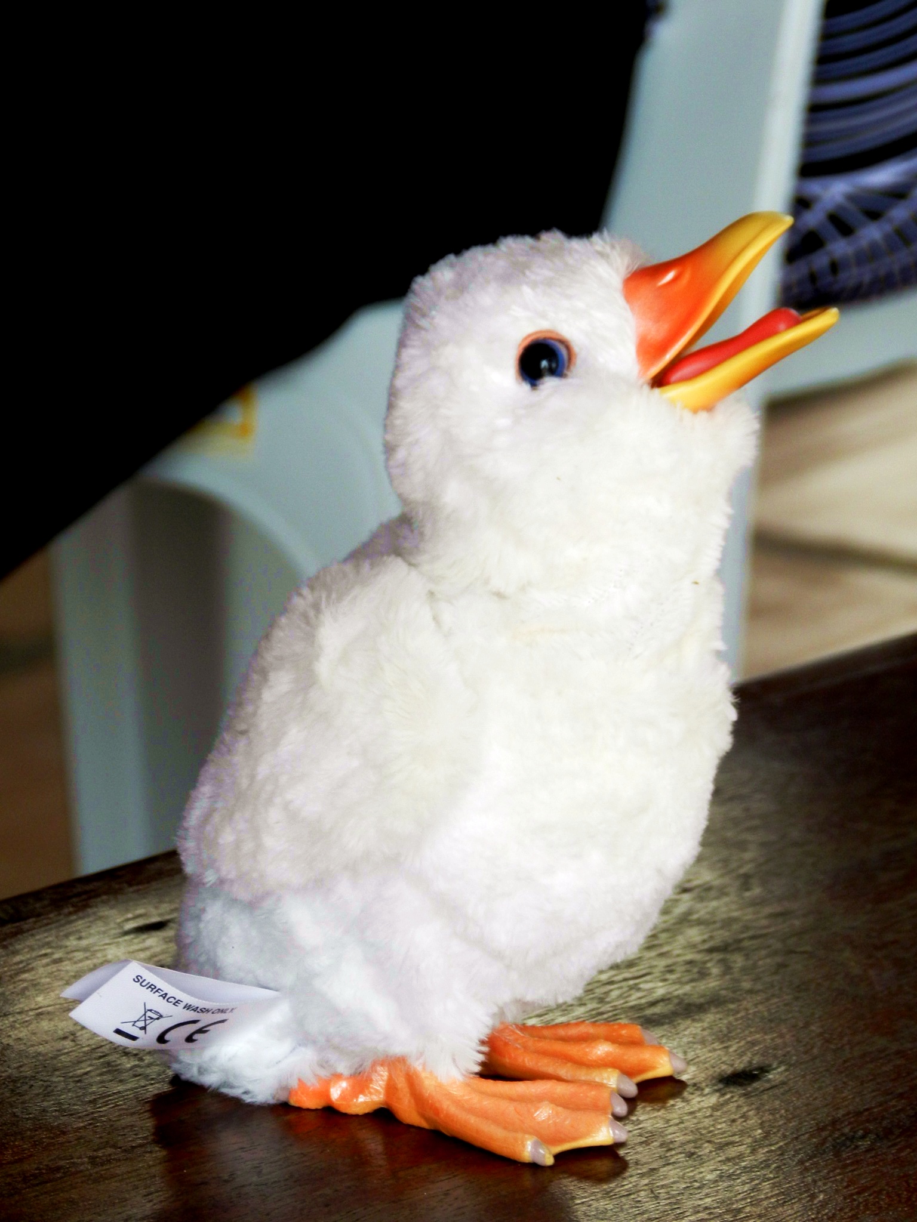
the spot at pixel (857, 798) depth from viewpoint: 64.9 centimetres
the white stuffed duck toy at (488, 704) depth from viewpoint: 45.2 centimetres
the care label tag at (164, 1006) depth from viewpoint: 46.0 centimetres
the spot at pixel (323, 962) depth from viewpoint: 46.4 centimetres
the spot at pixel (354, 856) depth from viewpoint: 45.4 centimetres
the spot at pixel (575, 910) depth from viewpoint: 45.4 centimetres
